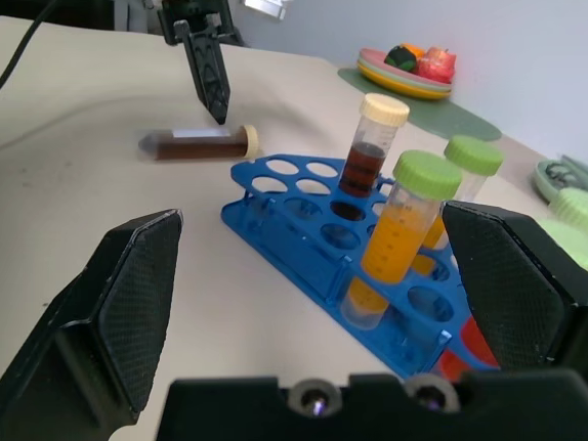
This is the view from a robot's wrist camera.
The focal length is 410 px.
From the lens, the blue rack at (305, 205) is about 30 centimeters away.
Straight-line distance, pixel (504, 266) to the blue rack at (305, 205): 23 centimeters.
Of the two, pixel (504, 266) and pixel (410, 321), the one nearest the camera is pixel (504, 266).
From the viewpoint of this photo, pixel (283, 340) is 24 centimeters away.
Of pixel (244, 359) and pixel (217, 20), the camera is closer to pixel (244, 359).
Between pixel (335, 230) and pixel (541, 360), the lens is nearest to pixel (541, 360).
